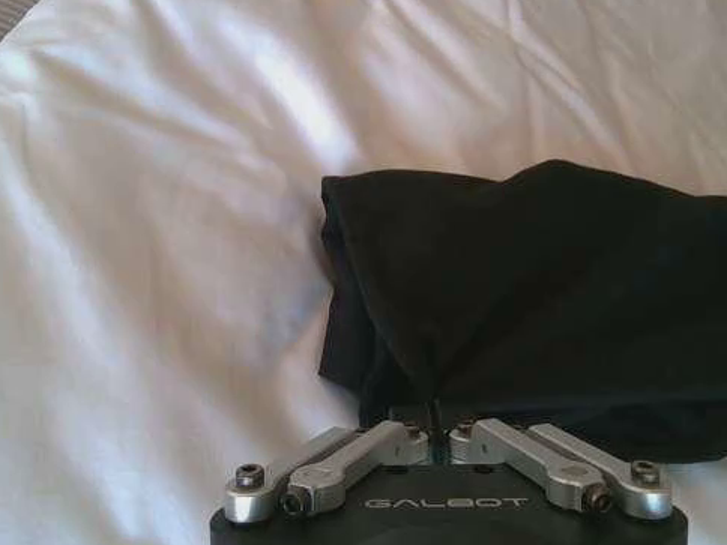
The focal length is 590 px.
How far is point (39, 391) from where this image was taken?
0.213m

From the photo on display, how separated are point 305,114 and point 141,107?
87 millimetres

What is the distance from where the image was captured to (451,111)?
38.1cm

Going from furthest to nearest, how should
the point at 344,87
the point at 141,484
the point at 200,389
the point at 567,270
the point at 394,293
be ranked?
the point at 344,87 → the point at 567,270 → the point at 394,293 → the point at 200,389 → the point at 141,484

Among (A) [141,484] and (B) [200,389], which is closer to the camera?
(A) [141,484]

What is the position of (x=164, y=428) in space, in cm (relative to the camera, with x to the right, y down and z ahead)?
(-7.3, 5.8, 22.1)

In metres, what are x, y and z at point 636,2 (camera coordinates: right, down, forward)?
(0.297, -0.295, 0.629)

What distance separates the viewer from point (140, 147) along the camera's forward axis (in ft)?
0.961

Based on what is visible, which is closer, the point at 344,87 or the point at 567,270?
the point at 567,270

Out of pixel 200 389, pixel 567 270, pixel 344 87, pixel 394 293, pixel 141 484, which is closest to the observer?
pixel 141 484

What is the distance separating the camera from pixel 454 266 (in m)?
0.296

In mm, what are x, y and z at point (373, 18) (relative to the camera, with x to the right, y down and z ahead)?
(7, -179, 418)

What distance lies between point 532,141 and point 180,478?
0.294 meters

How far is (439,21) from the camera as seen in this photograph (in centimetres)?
43.6

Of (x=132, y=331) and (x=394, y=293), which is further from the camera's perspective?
(x=394, y=293)

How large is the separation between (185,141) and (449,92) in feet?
0.582

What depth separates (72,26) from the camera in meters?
0.324

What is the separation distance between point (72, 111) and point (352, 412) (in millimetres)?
195

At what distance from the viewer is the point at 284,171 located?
32.0 centimetres

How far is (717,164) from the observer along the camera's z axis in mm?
492

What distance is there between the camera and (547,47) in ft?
1.537

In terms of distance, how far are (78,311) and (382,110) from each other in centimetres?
21.6

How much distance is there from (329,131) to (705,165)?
336 mm
